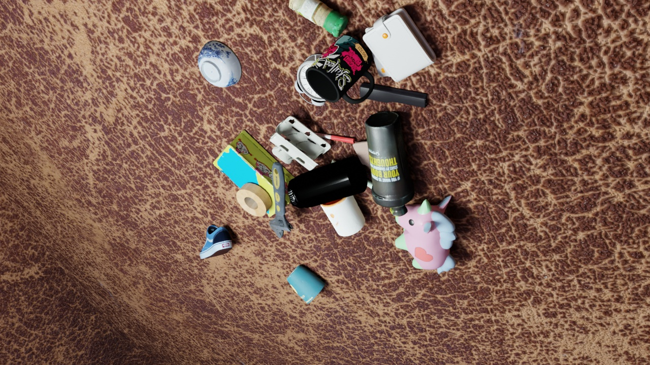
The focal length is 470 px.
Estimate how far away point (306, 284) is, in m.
1.457
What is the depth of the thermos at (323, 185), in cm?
110.5
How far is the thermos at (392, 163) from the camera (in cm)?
99.9
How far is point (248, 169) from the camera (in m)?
1.204
